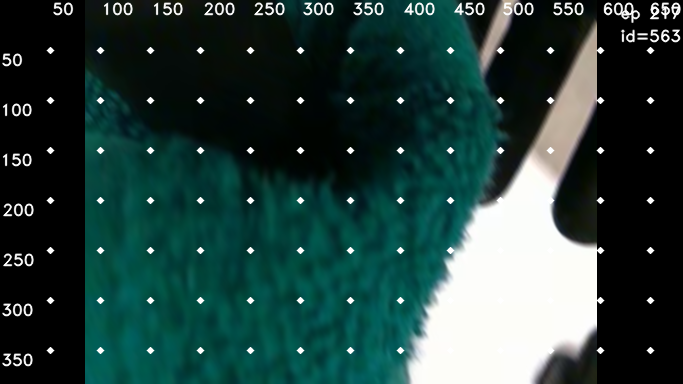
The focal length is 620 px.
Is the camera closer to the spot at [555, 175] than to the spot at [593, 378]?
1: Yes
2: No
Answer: 2
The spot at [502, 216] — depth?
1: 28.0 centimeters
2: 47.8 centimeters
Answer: 2
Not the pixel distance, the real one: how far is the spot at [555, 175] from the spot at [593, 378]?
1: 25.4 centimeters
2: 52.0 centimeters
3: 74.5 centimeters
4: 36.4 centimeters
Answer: 4
